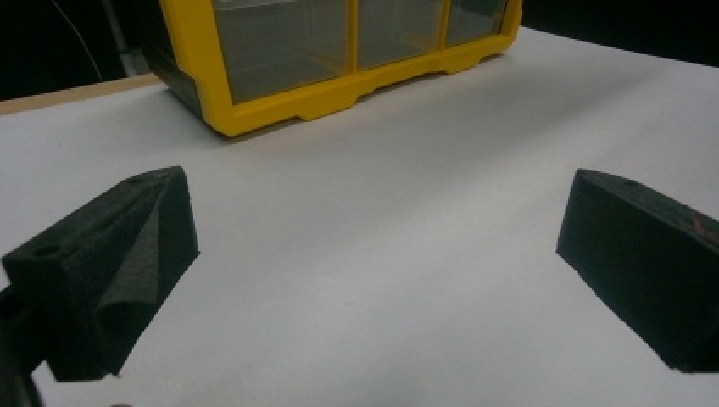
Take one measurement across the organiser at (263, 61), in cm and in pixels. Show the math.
True size ≈ 32.3 cm
Edges: (151, 67), (465, 67)
Size in the image = 465 − 151 = 314 px
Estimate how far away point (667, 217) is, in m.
0.068
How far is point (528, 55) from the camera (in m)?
0.486
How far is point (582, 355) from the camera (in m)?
0.156
